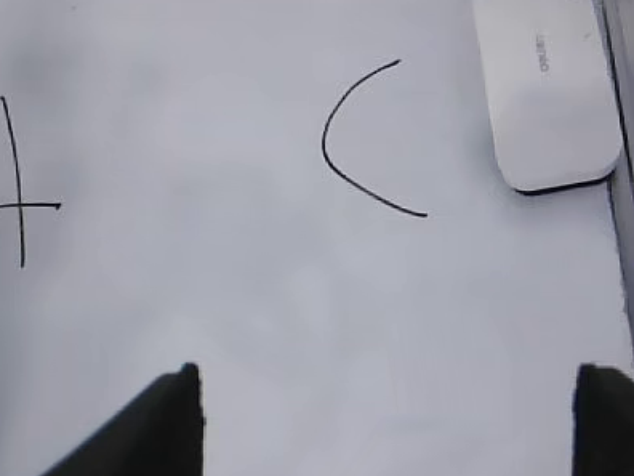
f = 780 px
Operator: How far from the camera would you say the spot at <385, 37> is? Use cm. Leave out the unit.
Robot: 47.1
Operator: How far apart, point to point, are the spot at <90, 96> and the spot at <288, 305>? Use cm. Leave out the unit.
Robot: 20.5
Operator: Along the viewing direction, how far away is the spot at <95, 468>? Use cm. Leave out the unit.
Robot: 9.0
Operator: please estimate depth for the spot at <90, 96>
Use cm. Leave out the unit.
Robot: 52.2
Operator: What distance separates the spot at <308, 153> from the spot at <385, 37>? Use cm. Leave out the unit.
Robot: 8.6
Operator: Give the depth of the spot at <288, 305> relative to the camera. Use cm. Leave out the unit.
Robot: 42.3
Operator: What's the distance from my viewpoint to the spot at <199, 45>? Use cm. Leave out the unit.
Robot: 51.2
